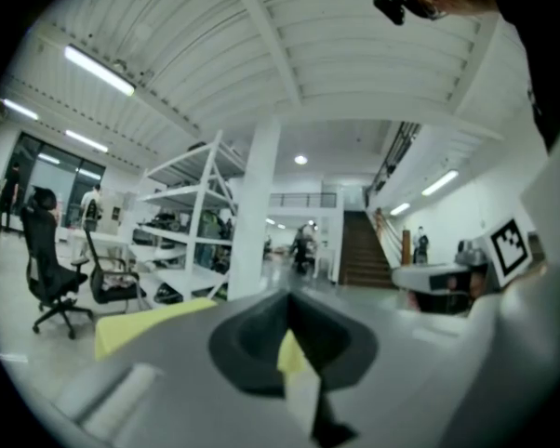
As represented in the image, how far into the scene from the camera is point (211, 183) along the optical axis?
1297 mm

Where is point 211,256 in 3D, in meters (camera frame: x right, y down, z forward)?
(-2.143, 1.037, 4.110)

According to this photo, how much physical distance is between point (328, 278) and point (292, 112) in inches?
132.77

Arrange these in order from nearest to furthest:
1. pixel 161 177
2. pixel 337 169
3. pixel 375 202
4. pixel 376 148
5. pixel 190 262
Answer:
pixel 190 262 < pixel 161 177 < pixel 375 202 < pixel 376 148 < pixel 337 169

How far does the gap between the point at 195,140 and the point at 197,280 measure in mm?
2483

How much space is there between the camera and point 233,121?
182.0 cm

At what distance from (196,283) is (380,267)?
12.140 ft

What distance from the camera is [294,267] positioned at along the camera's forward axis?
434.3 cm

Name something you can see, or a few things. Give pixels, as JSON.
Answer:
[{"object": "black office chair", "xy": [48, 270]}]

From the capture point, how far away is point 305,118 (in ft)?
4.79

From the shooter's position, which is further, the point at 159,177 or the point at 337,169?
the point at 337,169

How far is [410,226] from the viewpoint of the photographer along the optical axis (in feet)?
12.23

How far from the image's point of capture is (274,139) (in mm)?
1590

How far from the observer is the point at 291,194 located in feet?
25.98

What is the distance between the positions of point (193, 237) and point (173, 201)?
41.82 inches

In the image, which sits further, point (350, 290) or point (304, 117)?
point (350, 290)

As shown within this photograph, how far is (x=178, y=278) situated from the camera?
3.698 ft

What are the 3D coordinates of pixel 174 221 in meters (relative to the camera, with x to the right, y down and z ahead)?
(-1.513, -0.028, 1.751)
